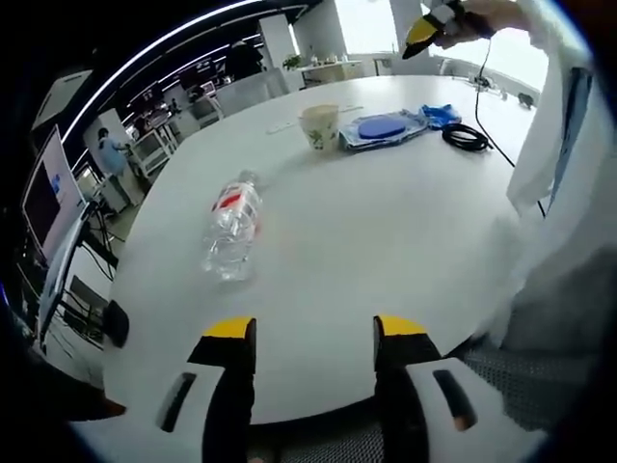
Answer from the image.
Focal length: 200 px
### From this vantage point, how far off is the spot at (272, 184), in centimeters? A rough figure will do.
33 centimeters.

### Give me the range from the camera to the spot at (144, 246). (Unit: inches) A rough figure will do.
12 inches.

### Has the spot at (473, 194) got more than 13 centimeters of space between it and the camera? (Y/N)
Y.

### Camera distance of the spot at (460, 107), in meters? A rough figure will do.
0.46 meters.

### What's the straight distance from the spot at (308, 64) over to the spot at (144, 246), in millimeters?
3818 millimeters.

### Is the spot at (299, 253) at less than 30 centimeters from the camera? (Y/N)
Y.

